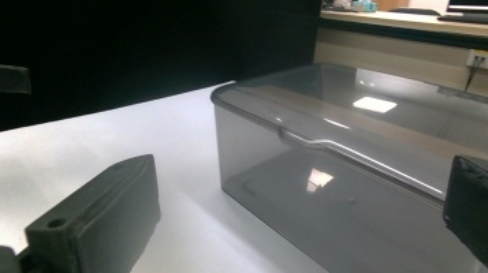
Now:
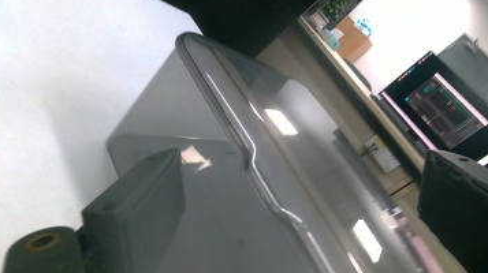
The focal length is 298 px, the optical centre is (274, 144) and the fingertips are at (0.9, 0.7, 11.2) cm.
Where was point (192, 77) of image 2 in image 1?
[232, 112]
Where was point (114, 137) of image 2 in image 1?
[223, 182]
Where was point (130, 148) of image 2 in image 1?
[237, 183]
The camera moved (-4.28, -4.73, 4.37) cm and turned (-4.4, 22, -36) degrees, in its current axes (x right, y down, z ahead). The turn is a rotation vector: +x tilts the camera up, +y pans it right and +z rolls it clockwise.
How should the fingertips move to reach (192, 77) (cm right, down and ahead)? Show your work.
In image 1: (232, 112)
Lens distortion: small
Corrected for the turn = (232, 112) rotated by (4.4, -22, 36) degrees = (149, 25)
Parallax in y = 25 − 77 = -52 px
Pixels from centre = 25 − 144 = -119 px
Depth = (focal length × move down − pixels from centre × move ahead) / parallax = (298 × (-4.73) − (-119) × 4.37) / (-52) = (-1409.54 − (-520.03)) / (-52) = -889.51 / (-52) = 17.1 cm
Right of the camera = (x − centre x) × depth / focal length = (192 − 274) × 17.1 / 298 = -4.7 cm
Down from the camera = (y − centre y) × depth / focal length = (77 − 144) × 17.1 / 298 = -3.8 cm
From the fingertips = (right, down, depth) − fingertips = (-4.7, -3.8, 17.1) − (0.9, 0.7, 11.2) = (-5.6, -4.5, 5.9) cm
Would closing now pinch that exact spot? no
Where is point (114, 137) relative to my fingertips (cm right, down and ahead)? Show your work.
In image 1: (223, 182)
Lens distortion: small
Corrected for the turn = (223, 182) rotated by (4.4, -22, 36) degrees = (90, 82)
Parallax in y = 82 − 137 = -55 px
Pixels from centre = 82 − 144 = -62 px
Depth = (focal length × move down − pixels from centre × move ahead) / parallax = (298 × (-4.73) − (-62) × 4.37) / (-55) = (-1409.54 − (-270.94)) / (-55) = -1138.6 / (-55) = 20.7 cm
Right of the camera = (x − centre x) × depth / focal length = (114 − 274) × 20.7 / 298 = -11.1 cm
Down from the camera = (y − centre y) × depth / focal length = (137 − 144) × 20.7 / 298 = -0.5 cm
From the fingertips = (right, down, depth) − fingertips = (-11.1, -0.5, 20.7) − (0.9, 0.7, 11.2) = (-12.0, -1.2, 9.5) cm
Would closing now pinch that exact spot? no
